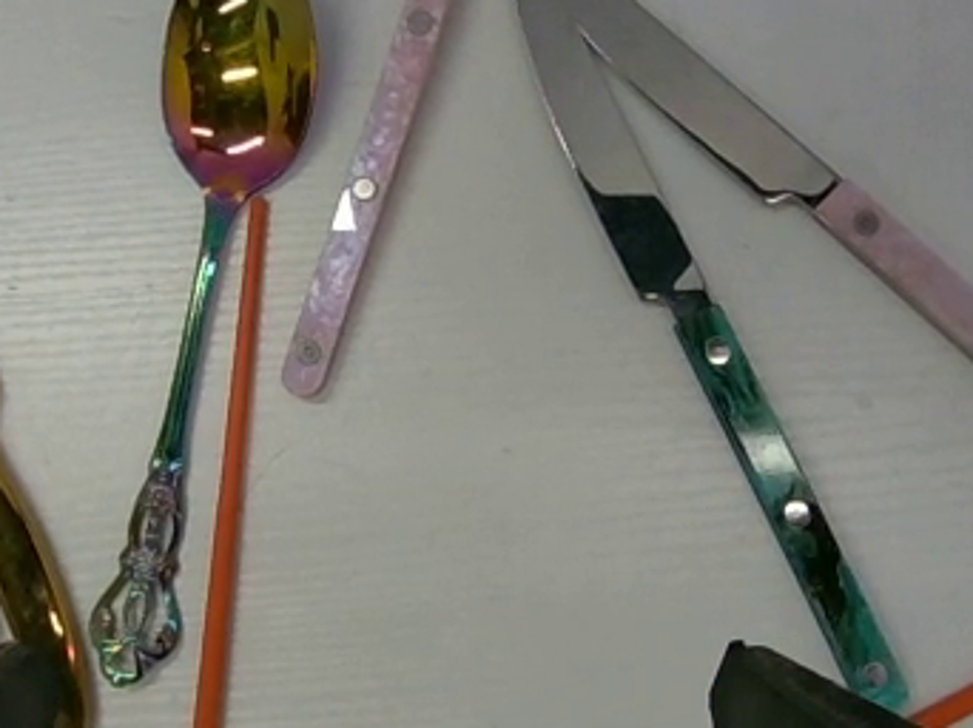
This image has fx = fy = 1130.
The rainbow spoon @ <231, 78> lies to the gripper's left.
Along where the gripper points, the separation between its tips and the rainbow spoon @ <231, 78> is 18.8 centimetres.
